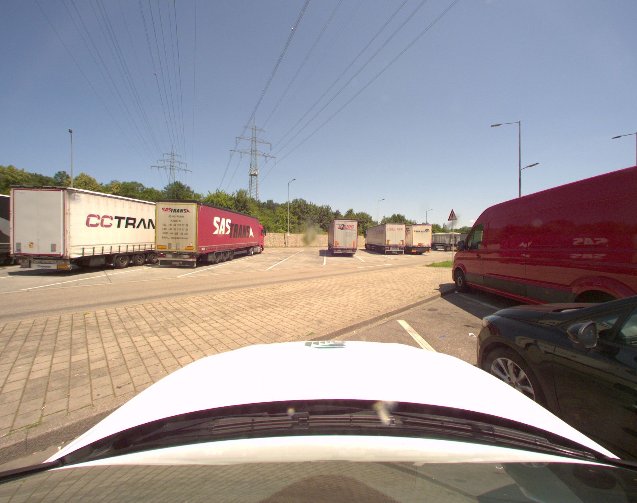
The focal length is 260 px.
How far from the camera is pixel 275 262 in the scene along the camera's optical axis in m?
20.2

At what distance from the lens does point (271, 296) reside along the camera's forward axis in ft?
22.6

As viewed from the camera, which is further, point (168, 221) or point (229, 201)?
point (229, 201)

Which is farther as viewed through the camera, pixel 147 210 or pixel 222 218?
pixel 222 218

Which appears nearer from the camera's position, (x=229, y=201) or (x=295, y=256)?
(x=295, y=256)

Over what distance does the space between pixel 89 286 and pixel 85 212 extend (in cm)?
478

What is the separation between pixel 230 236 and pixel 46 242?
10.1 metres

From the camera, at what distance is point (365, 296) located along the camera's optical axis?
6.88 meters

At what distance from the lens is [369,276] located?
35.4 ft

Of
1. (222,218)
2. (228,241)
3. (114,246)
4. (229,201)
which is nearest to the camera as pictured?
(114,246)

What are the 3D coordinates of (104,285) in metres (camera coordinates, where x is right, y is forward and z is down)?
(-8.28, 10.02, 1.29)

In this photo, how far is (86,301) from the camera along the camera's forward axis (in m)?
7.10

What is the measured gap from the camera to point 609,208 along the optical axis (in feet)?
11.5

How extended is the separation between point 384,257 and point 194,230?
1914 centimetres

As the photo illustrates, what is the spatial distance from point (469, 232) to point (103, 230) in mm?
16761

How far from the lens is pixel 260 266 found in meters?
17.3

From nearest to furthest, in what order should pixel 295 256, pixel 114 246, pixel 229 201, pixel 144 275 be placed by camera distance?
pixel 144 275
pixel 114 246
pixel 295 256
pixel 229 201

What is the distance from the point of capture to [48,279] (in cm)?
1119

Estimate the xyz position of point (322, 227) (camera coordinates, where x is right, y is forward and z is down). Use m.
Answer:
(1.03, 59.86, -5.54)

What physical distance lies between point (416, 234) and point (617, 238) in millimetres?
30480

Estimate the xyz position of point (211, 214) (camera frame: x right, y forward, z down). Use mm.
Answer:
(-7049, 16855, -2398)

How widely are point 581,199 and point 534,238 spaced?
3.64 feet

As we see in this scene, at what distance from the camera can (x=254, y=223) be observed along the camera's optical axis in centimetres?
2696
